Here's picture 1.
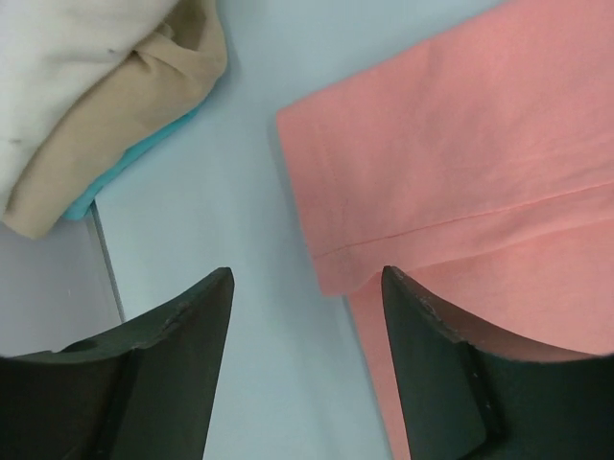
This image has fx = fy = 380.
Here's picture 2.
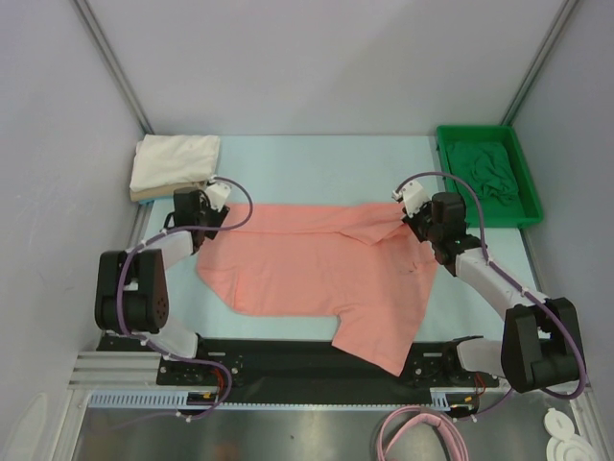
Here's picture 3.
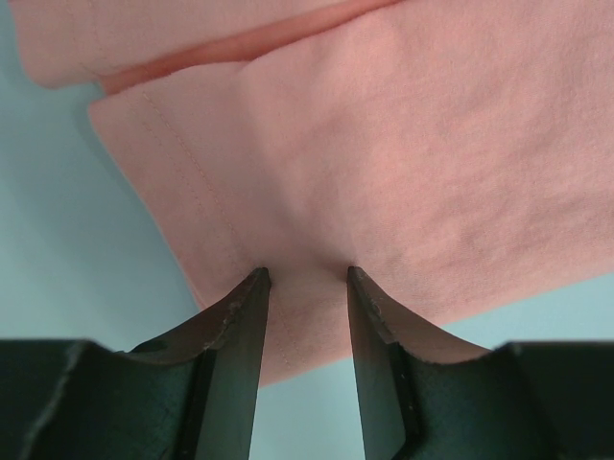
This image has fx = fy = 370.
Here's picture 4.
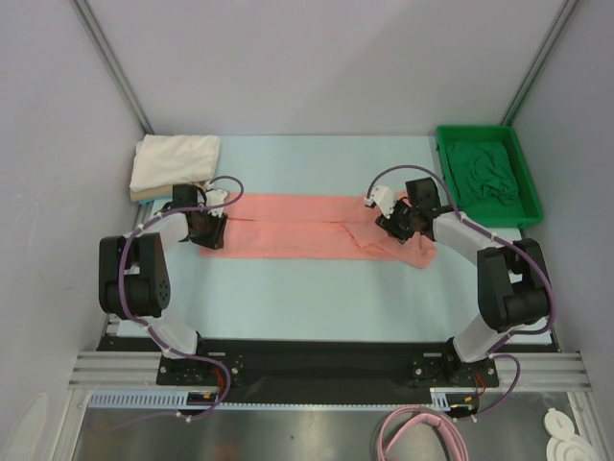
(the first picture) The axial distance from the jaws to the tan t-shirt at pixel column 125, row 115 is 9 centimeters.
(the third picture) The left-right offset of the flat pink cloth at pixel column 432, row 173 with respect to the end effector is 5 centimeters to the right.
